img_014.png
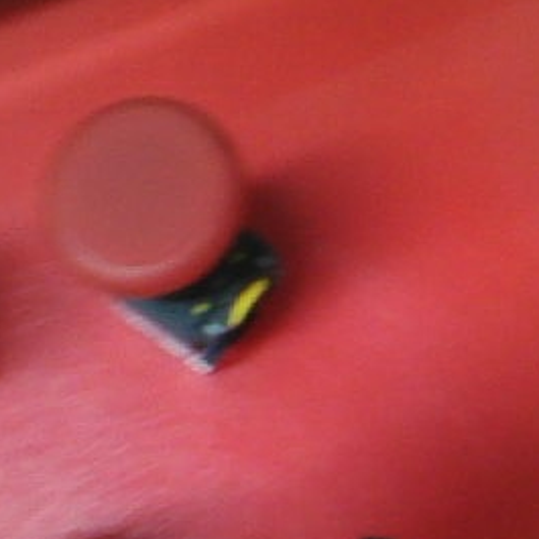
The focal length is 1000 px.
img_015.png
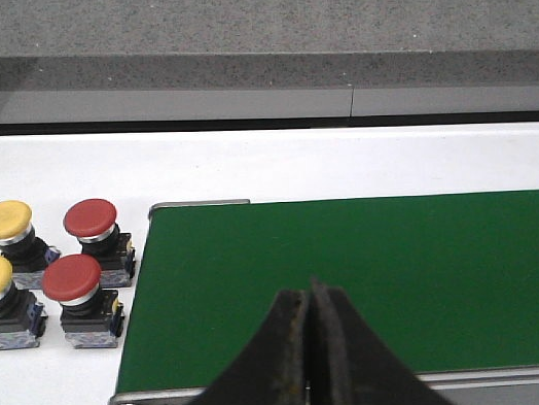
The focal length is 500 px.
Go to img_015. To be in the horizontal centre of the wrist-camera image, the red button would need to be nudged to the right.
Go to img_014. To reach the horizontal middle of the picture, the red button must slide right.
